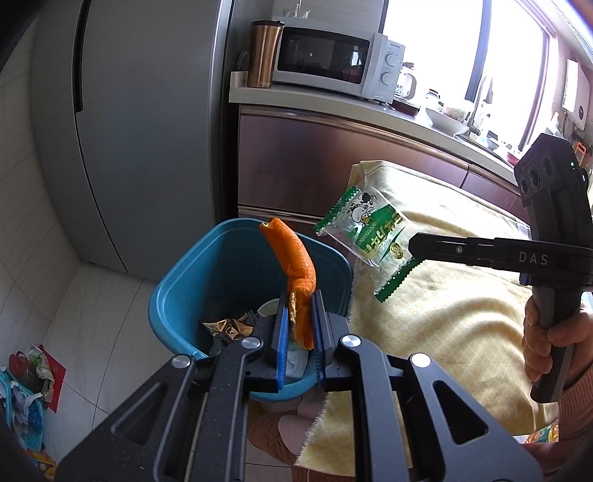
Work out how far the white microwave near (334,59) is from the camera's viewpoint. (Unit: centimetres) Round it. Reply in plain English.
Approximately 56 cm.
Work out how far the point at (270,132) is from the camera's viewpoint. (Unit: centimetres) Round it. Reply in plain English.
Approximately 56 cm.
Work out how far the blue trash bin near (178,293) is from the camera's viewpoint. (Unit: centimetres) Round it. Reply in plain English.
Approximately 23 cm.
Work out how far the copper tumbler near (264,54) is from the camera's viewpoint. (Unit: centimetres) Round it. Reply in plain English.
Approximately 45 cm.
Work out how far the point at (411,120) is from the camera's viewpoint. (Unit: centimetres) Round it. Reply in plain English.
Approximately 53 cm.
